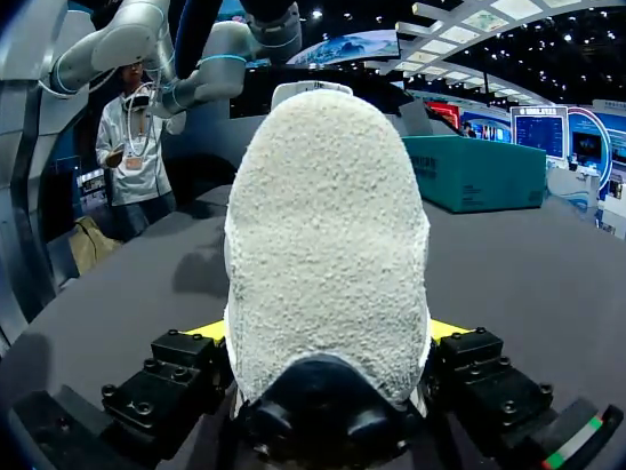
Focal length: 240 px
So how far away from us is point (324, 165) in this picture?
~2.6 in.
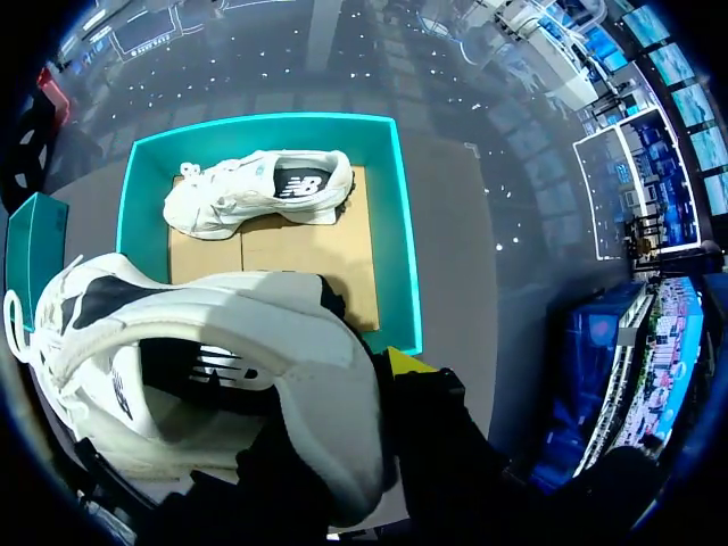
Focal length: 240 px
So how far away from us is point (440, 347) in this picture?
~16.8 in.
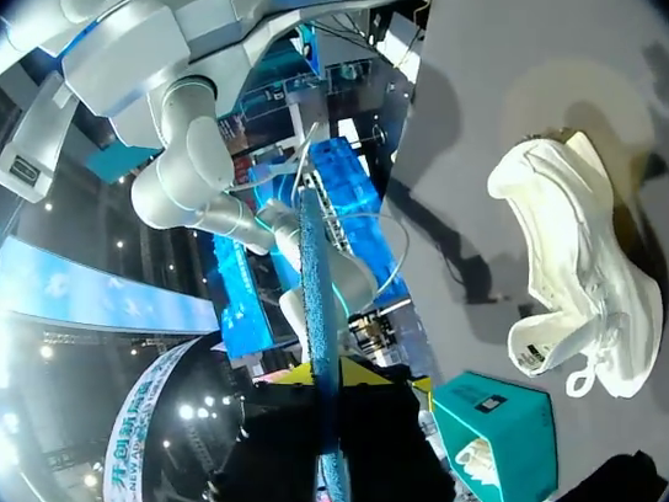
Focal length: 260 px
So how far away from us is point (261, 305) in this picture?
~90.0 in.
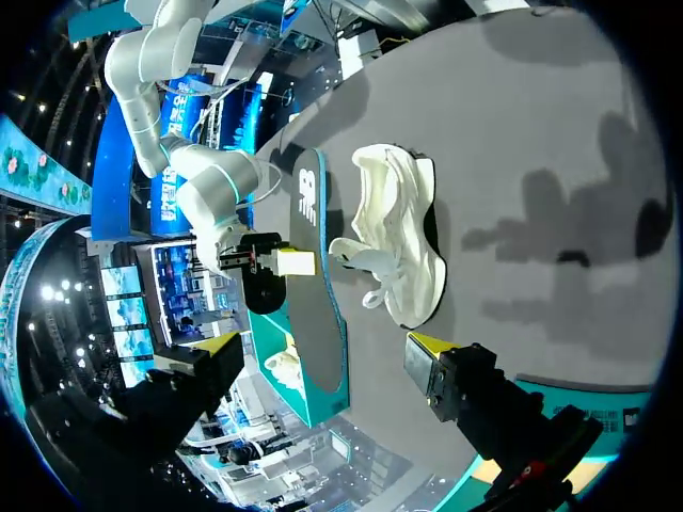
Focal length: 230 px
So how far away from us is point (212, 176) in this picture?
~13.8 in.
